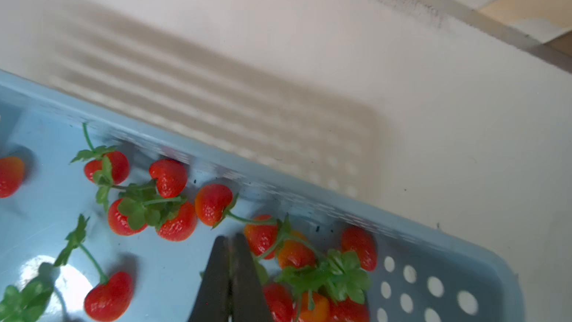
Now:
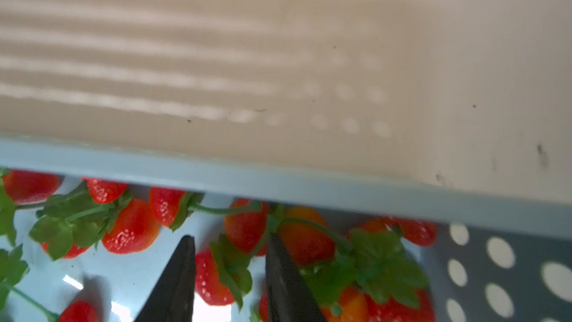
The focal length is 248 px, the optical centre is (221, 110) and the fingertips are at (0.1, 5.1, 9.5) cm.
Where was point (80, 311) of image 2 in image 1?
[124, 279]
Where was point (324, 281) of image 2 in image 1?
[305, 281]
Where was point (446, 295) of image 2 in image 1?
[377, 306]
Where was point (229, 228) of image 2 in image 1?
[248, 234]
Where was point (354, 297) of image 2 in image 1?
[322, 299]
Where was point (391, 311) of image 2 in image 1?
[344, 311]
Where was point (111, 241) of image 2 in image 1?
[167, 227]
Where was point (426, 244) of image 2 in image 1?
[371, 269]
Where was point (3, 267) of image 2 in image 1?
[82, 229]
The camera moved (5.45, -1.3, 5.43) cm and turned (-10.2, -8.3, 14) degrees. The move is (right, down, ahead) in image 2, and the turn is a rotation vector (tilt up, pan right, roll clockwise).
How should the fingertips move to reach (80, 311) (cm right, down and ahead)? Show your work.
In image 1: (124, 279)
Lens distortion: small
Without the rotation = (124, 279) rotated by (10.2, 8.3, -14) degrees = (203, 229)
Shift in x = 203 − 80 = 123 px
Pixels from centre = 203 − 221 = -18 px
Depth = (focal length × move right − pixels from centre × move ahead) / shift = (248 × 5.45 − (-18) × 5.43) / 123 = (1351.6 − (-97.74)) / 123 = 1449.34 / 123 = 11.8 cm
Right of the camera ≈ -6.8 cm
Down from the camera ≈ 8.9 cm
Offset = (right, down, depth) − fingertips = (-6.8, 8.9, 11.8) − (0.1, 5.1, 9.5) = (-6.9, 3.8, 2.3) cm
Between the fingers? no
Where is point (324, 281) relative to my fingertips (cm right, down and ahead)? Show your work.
In image 1: (305, 281)
Lens distortion: small
Without the rotation = (305, 281) rotated by (10.2, 8.3, -14) degrees = (371, 204)
Shift in y = 204 − 281 = -77 px
Pixels from centre = 204 − 110 = 94 px
Depth = (focal length × move down − pixels from centre × move ahead) / shift = (248 × (-1.3) − 94 × 5.43) / (-77) = (-322.4 − 510.42) / (-77) = -832.82 / (-77) = 10.8 cm
Right of the camera ≈ 4.5 cm
Down from the camera ≈ 6.9 cm
Offset = (right, down, depth) − fingertips = (4.5, 6.9, 10.8) − (0.1, 5.1, 9.5) = (4.4, 1.8, 1.3) cm
Between the fingers? no
